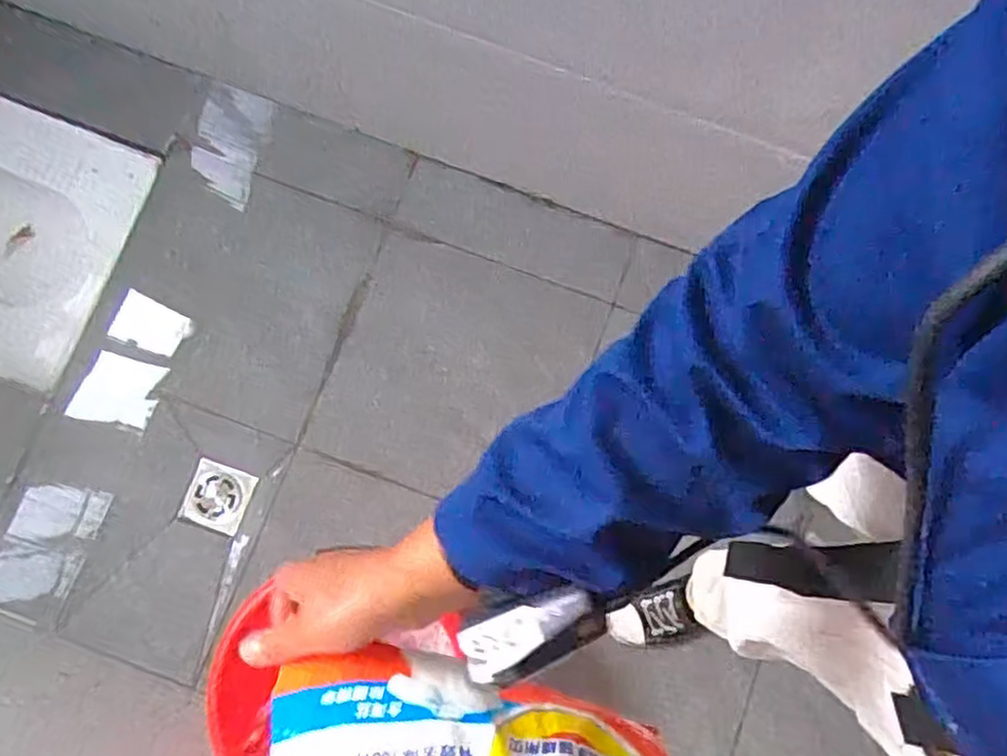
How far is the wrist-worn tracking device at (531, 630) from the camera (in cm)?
34.6
